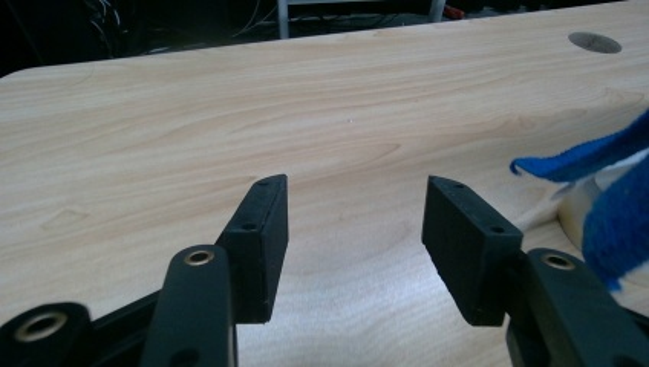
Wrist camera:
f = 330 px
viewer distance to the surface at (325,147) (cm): 22.3
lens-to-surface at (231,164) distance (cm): 21.0
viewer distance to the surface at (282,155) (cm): 21.6
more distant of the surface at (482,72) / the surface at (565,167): surface at (482,72)
